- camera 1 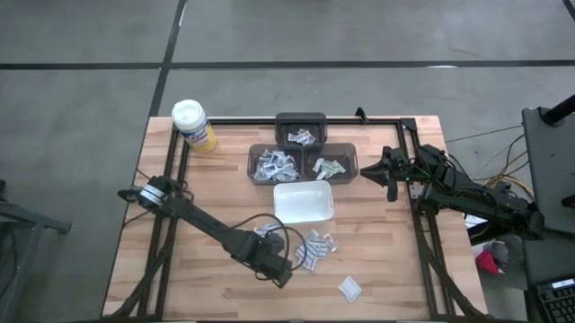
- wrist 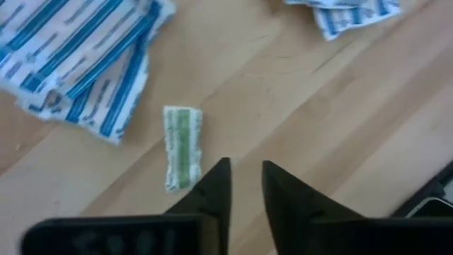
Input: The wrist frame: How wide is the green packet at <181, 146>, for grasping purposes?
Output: about 0.8 inches
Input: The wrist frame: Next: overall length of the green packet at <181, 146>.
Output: about 2.1 inches
